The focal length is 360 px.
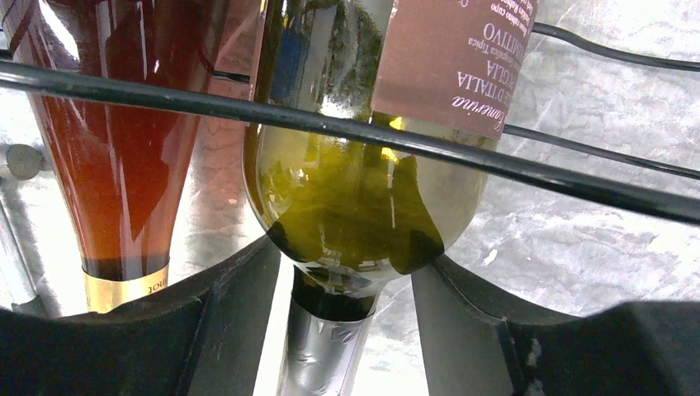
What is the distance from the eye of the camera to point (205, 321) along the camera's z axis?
7.7 centimetres

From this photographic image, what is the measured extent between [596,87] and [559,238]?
0.221ft

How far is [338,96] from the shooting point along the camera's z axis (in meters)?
0.079

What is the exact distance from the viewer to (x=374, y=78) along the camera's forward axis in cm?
7.5

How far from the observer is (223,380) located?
8.7cm

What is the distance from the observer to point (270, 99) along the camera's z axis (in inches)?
3.46

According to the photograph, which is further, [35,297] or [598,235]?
[35,297]

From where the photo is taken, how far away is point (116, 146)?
11.4 centimetres

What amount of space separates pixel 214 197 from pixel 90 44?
0.089m

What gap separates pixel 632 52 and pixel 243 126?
6.61 inches

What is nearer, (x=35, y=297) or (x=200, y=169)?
(x=200, y=169)

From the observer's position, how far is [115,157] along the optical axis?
4.54 inches

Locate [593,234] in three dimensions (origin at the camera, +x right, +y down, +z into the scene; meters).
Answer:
(0.110, 0.018, 0.164)

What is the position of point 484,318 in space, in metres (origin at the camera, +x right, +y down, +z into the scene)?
(0.022, 0.021, 0.062)

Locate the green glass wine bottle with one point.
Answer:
(355,190)

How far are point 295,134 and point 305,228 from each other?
0.025 metres

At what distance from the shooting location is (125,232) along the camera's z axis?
0.127m

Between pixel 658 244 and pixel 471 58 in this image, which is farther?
pixel 658 244
